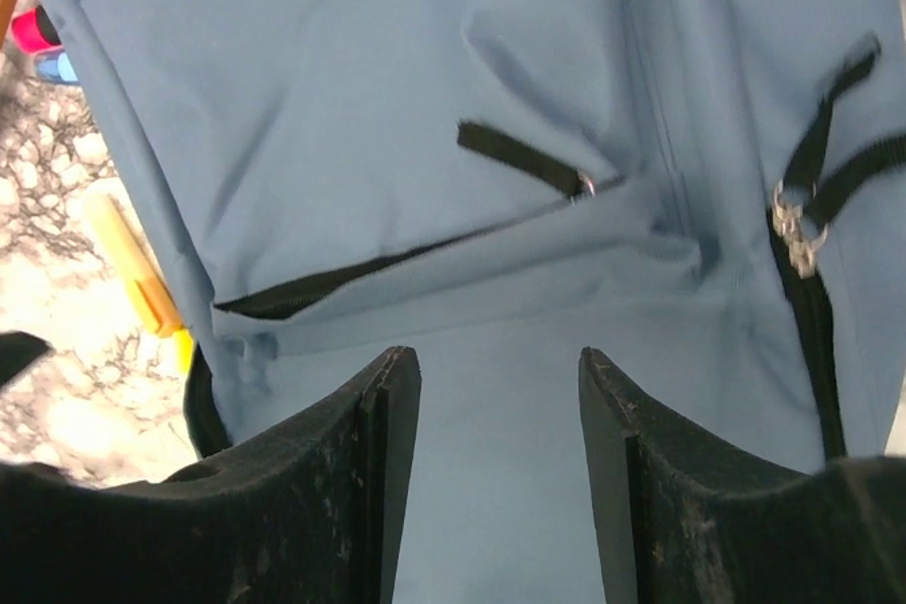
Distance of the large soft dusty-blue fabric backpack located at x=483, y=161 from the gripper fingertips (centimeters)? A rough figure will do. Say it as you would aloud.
Nine centimetres.
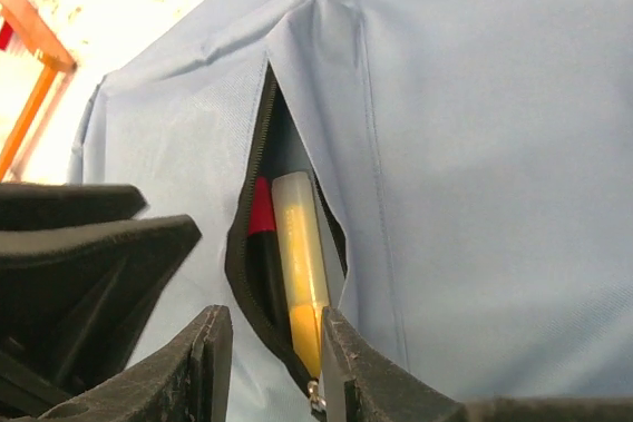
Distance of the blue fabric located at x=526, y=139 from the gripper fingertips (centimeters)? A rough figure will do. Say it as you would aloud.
Sixteen centimetres.
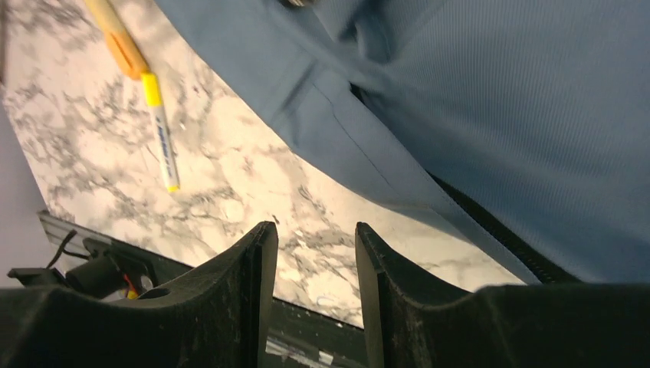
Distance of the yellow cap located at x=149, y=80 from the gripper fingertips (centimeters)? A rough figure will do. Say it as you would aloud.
Twenty-six centimetres.
